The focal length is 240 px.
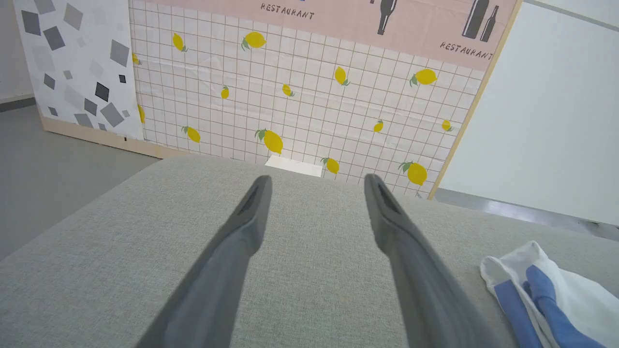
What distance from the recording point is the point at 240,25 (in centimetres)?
80.1

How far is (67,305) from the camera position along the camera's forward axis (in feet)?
0.632

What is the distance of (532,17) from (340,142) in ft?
2.782

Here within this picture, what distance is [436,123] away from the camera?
858 mm

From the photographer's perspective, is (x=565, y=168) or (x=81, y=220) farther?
(x=565, y=168)

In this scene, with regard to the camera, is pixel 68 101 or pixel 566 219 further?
pixel 566 219

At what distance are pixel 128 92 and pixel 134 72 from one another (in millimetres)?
94

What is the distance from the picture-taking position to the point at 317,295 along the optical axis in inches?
9.36

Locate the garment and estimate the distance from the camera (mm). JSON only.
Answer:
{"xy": [547, 299], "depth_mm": 207}

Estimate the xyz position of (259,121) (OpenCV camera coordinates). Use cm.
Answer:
(-19.0, -17.4, 94.6)

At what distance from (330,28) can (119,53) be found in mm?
803

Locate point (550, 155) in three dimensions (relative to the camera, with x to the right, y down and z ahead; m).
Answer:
(1.104, -0.042, 1.027)

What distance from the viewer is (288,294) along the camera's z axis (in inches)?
9.24

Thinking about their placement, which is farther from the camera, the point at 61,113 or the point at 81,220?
the point at 61,113

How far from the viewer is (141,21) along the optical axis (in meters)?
0.831

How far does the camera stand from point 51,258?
0.228m

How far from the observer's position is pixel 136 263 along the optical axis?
0.786ft

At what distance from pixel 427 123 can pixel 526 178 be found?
67.4cm
